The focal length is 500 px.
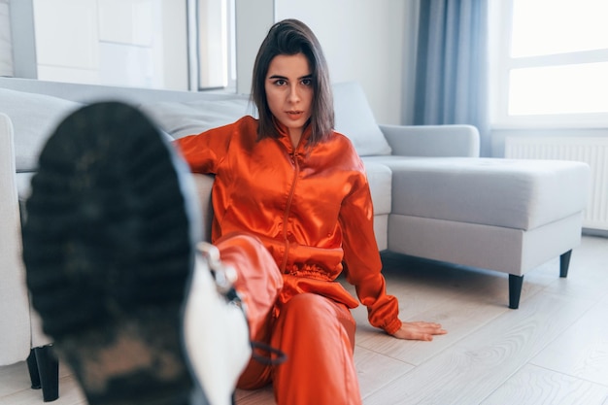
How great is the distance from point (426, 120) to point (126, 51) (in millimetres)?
2390

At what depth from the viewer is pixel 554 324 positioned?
4.90 ft

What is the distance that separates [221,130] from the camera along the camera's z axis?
44.1 inches

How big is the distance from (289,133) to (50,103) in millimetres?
671

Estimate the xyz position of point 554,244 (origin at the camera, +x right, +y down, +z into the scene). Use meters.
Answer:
(0.90, 0.15, 1.79)

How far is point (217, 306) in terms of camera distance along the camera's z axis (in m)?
0.52

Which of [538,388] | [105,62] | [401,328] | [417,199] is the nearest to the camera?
[538,388]

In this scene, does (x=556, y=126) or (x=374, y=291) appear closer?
(x=374, y=291)

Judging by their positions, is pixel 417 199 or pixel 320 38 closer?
pixel 417 199

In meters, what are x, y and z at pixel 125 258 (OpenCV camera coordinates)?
(-0.15, 0.05, 0.42)

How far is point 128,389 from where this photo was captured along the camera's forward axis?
44 cm

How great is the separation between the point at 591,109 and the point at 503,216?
1.96 meters

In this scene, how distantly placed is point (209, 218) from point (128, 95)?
0.90 m

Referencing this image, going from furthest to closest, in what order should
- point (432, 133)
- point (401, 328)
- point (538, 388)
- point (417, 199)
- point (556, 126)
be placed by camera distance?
1. point (556, 126)
2. point (432, 133)
3. point (417, 199)
4. point (401, 328)
5. point (538, 388)

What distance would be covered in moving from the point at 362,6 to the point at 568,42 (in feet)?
4.32

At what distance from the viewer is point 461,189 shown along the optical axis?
1.71 m

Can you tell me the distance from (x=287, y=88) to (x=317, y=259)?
0.37 metres

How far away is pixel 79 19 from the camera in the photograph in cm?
359

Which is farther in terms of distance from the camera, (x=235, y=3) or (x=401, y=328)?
(x=235, y=3)

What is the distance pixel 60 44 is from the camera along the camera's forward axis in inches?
135

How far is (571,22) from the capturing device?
311 centimetres

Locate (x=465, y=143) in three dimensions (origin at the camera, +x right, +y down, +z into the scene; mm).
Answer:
(792, -290, 2438)

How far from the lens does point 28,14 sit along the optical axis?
333 cm
